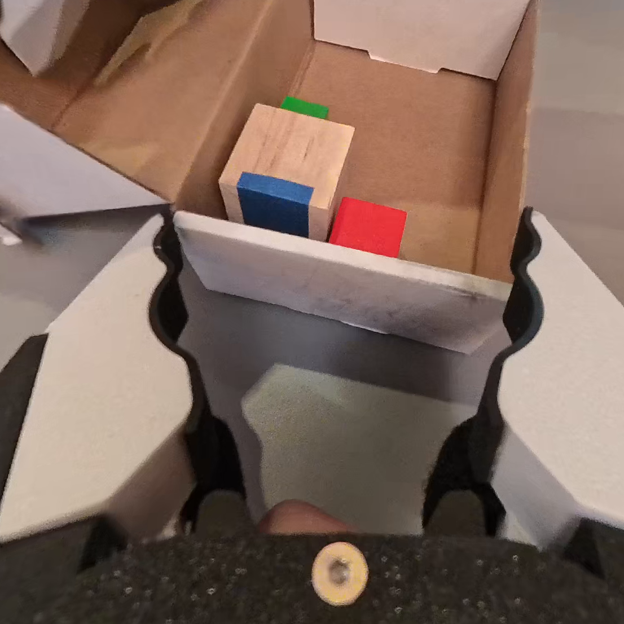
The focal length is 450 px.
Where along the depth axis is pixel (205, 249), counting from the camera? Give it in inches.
5.6 in.
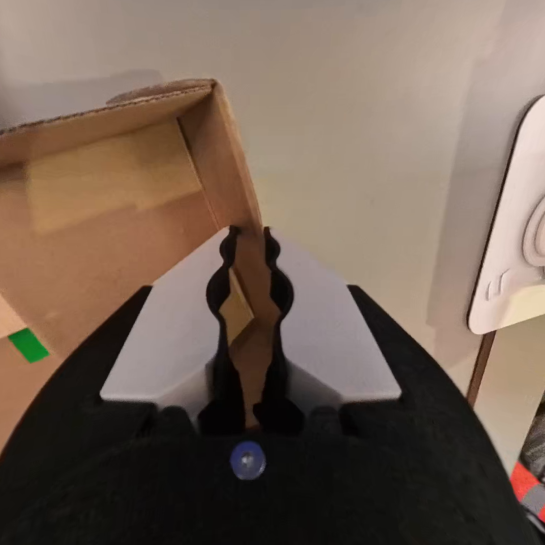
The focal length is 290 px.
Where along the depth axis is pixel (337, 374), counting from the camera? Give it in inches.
2.8 in.
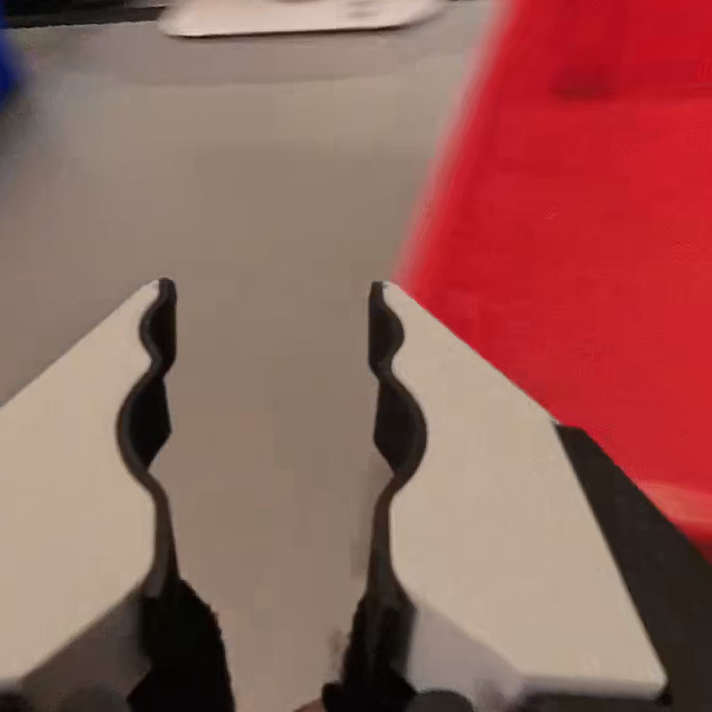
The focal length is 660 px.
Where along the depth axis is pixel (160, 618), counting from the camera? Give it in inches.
2.8 in.
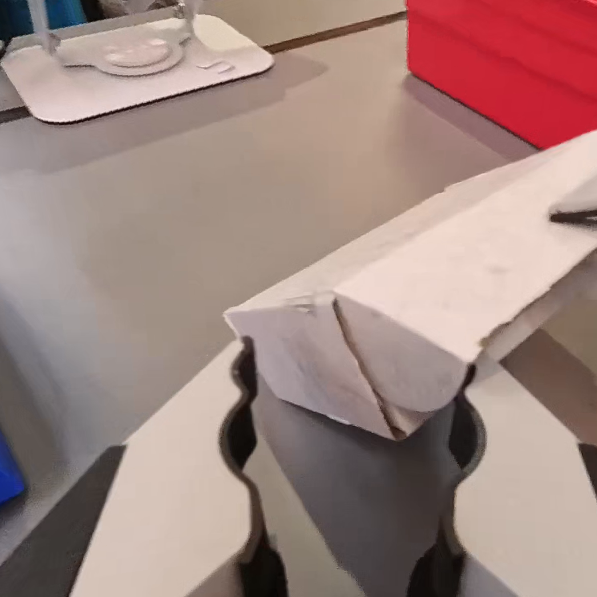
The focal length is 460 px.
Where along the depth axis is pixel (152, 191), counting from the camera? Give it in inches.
14.8 in.
